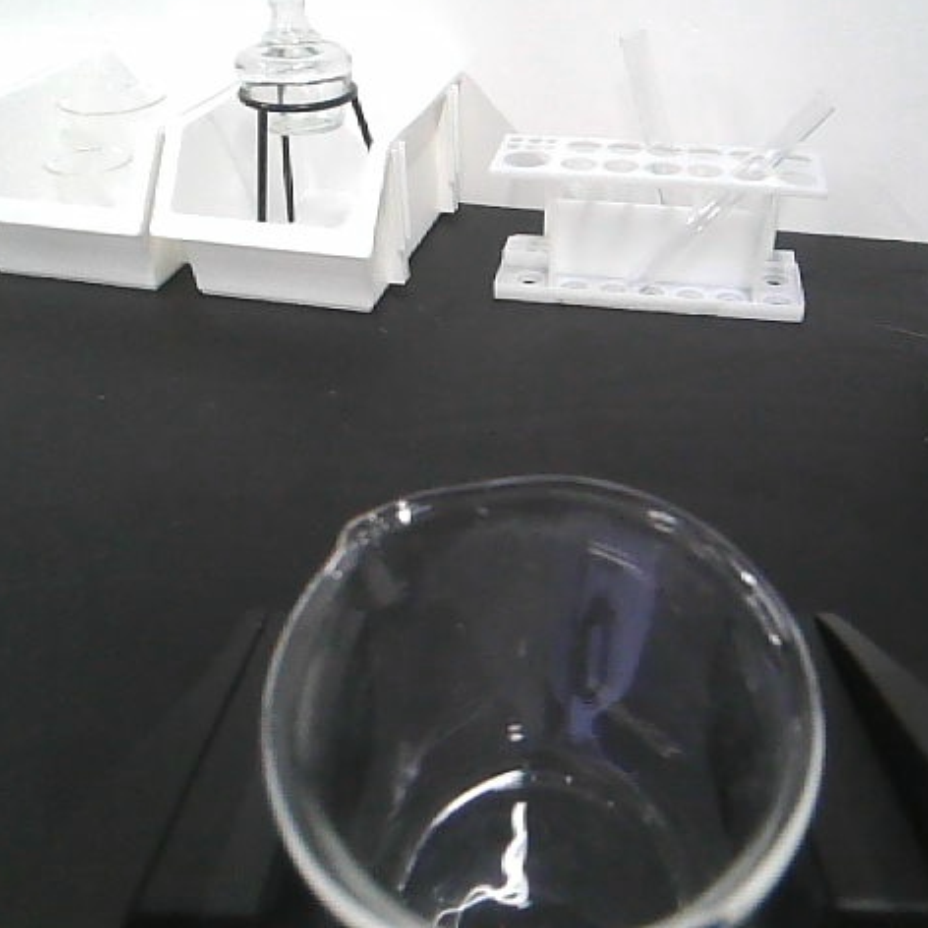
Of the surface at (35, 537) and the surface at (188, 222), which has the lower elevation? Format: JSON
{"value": "surface at (35, 537)"}
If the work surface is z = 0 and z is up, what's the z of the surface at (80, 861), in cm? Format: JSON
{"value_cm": 25.2}
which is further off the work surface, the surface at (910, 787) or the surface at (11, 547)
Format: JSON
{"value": "surface at (910, 787)"}
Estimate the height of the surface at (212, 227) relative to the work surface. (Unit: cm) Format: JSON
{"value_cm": 6.1}
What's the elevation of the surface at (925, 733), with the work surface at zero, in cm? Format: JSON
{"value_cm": 24.7}
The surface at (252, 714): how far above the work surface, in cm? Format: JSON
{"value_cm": 24.3}
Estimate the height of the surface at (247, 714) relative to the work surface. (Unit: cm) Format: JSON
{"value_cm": 24.3}
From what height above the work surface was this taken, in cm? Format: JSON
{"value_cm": 32.3}
